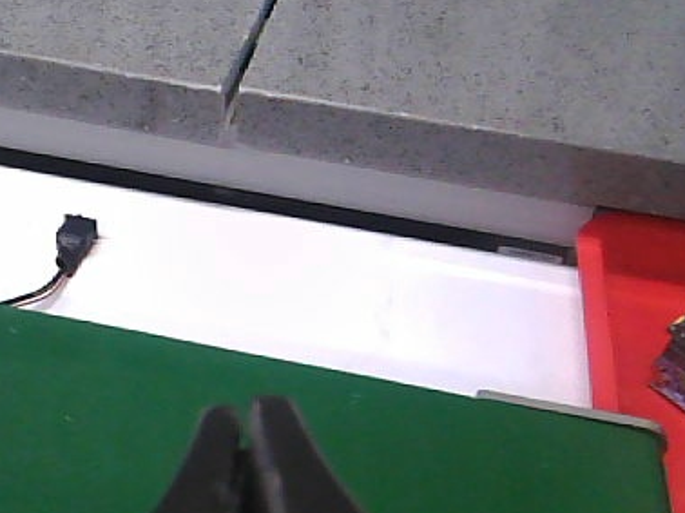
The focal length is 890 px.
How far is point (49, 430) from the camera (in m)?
0.363
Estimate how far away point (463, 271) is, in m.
0.543
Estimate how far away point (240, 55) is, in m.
0.535
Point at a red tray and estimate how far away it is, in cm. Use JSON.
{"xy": [640, 263], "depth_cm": 53.0}
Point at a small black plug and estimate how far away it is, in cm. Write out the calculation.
Pixel: (77, 232)
Edges: (58, 268), (87, 217)
Size in pixels = sqrt((87 - 58)^2 + (268 - 217)^2) = 59 px
True size: about 3.6 cm
Depth = focal length * true size / size in pixels = 890 * 3.6 / 59 = 54.3 cm
